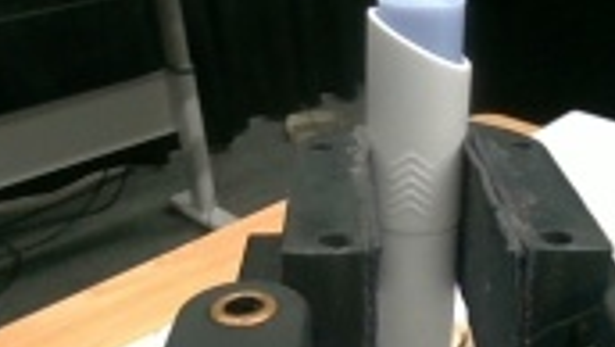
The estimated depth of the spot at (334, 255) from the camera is 0.082 metres.
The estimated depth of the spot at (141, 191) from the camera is 2.122 metres.
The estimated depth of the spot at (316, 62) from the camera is 2.571 metres.
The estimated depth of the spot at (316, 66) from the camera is 2.574 metres.
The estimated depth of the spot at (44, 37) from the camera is 1.676 metres.
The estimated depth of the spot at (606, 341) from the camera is 0.076 metres.
